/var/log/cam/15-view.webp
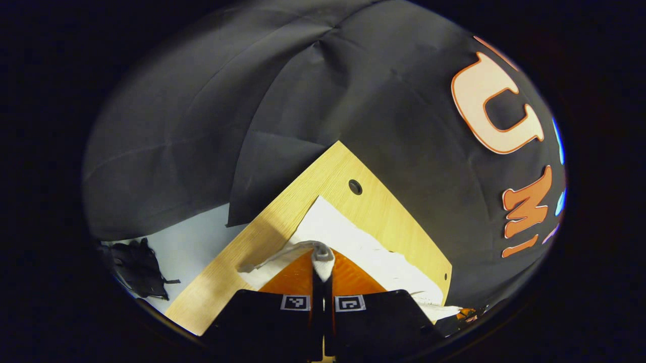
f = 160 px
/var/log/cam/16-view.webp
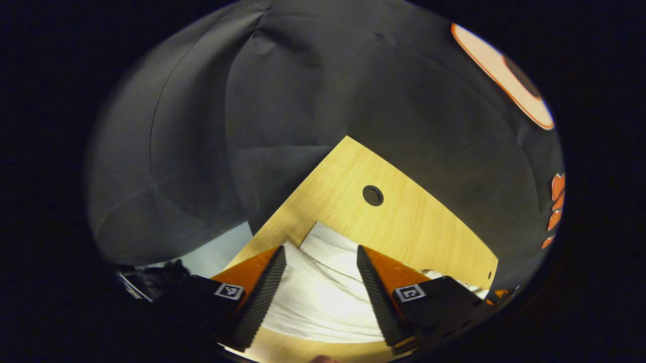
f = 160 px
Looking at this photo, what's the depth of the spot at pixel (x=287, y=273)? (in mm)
205
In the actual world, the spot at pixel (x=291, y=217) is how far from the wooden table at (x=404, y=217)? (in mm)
258
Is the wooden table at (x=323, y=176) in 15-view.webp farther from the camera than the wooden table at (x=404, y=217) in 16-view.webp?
Yes
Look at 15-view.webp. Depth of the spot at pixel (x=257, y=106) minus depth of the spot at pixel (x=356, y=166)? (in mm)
-169
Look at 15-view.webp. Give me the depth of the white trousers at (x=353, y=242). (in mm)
398
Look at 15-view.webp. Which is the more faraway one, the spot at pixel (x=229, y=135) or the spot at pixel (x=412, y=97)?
spot at pixel (x=229, y=135)
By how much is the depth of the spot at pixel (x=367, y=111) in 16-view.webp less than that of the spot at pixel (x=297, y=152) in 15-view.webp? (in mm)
262
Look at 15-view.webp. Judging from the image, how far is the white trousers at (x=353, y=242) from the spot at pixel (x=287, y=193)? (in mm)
223
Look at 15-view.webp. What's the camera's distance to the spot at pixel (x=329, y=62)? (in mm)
337
